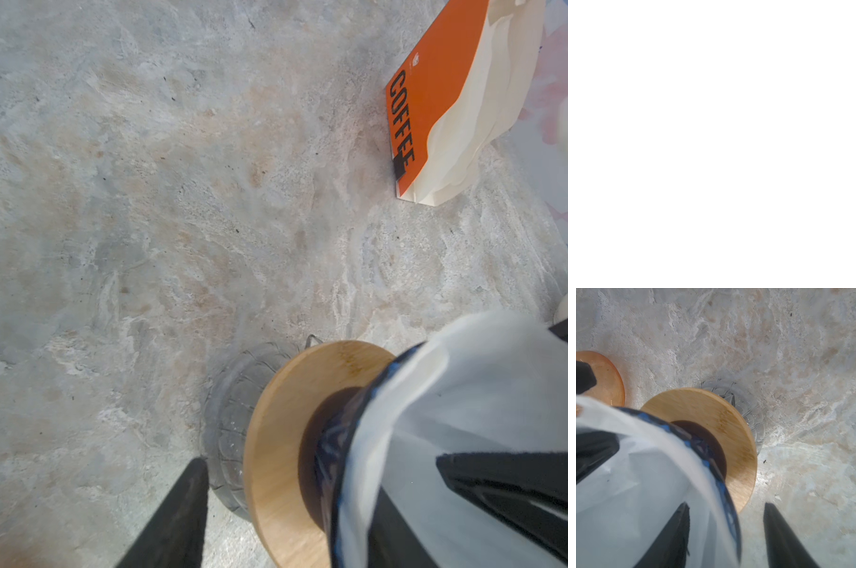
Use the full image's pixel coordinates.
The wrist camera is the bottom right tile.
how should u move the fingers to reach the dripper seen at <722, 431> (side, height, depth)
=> Head 0.2 cm to the left, 2.7 cm up and 3.6 cm forward.
